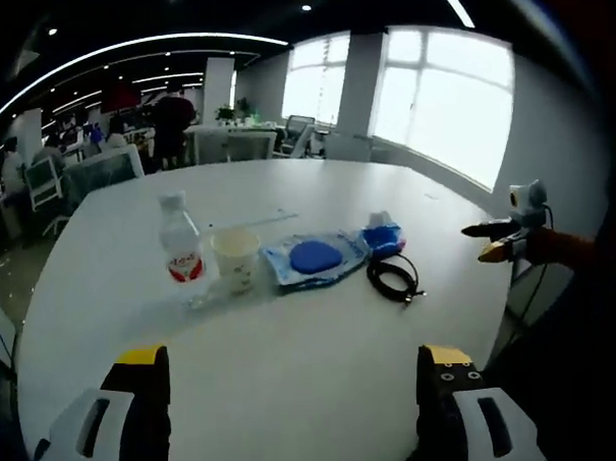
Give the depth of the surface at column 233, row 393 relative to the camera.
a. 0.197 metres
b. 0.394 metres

a

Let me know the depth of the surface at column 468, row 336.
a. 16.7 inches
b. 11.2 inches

b

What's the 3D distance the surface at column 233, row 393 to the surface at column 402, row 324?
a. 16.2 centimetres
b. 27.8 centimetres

b

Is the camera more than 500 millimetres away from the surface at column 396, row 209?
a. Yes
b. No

a

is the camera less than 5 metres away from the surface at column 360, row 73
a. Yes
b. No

a

